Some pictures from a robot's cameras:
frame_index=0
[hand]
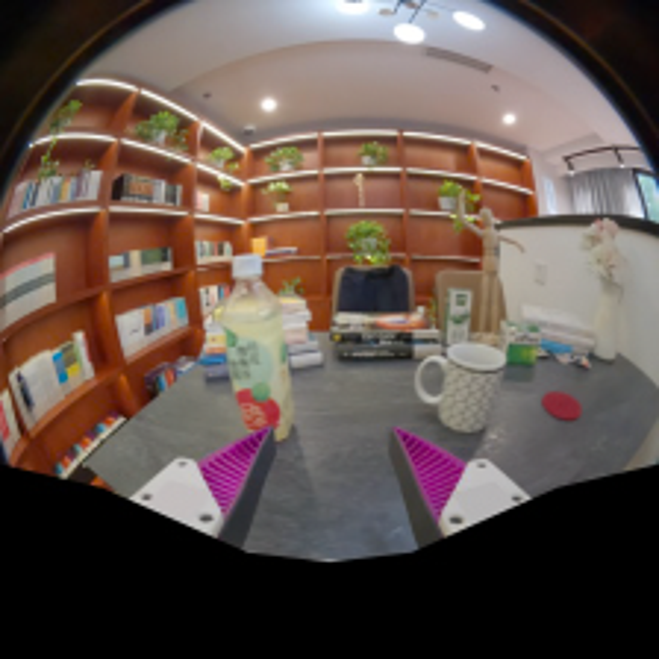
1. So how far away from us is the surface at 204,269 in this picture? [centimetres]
204.4cm
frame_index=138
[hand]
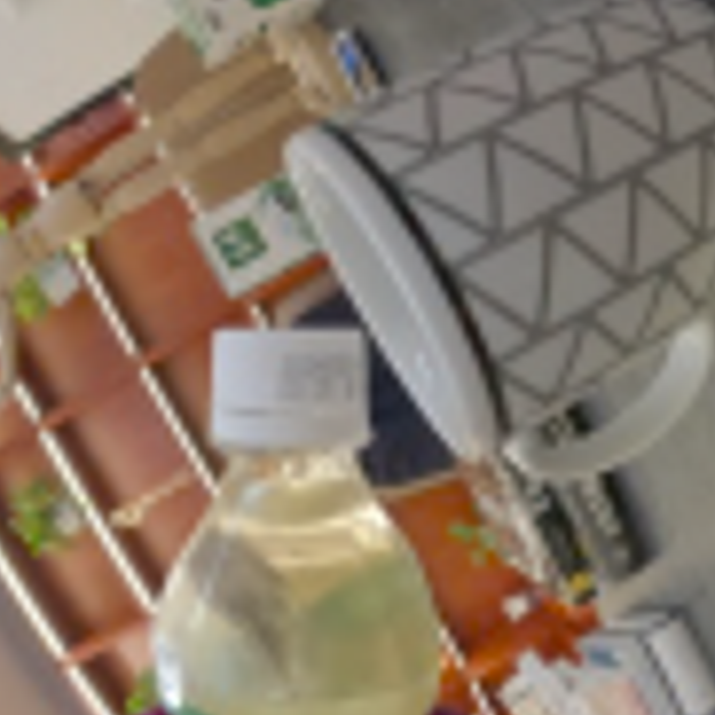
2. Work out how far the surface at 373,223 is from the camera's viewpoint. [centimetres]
10.7cm
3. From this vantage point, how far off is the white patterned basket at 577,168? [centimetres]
10.6cm
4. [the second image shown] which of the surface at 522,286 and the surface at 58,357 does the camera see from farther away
The surface at 58,357
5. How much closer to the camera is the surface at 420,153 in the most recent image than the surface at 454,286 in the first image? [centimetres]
98.3cm
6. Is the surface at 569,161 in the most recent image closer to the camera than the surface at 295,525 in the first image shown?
Yep
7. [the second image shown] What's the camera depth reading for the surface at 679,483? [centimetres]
26.7cm
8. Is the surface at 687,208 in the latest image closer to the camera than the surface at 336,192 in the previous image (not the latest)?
Yep
